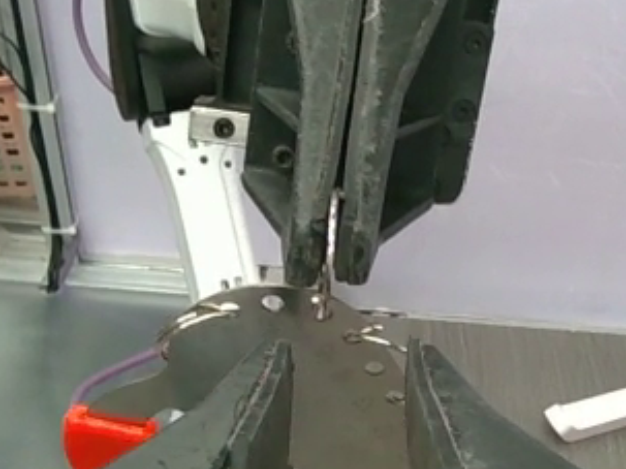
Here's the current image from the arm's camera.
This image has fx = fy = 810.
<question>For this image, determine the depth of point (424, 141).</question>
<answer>21.1 cm</answer>
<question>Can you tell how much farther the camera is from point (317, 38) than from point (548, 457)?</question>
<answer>8.3 cm</answer>
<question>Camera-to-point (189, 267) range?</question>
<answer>58.5 cm</answer>
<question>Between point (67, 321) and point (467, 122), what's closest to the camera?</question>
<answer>Point (467, 122)</answer>
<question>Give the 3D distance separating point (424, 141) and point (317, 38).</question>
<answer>5.2 cm</answer>
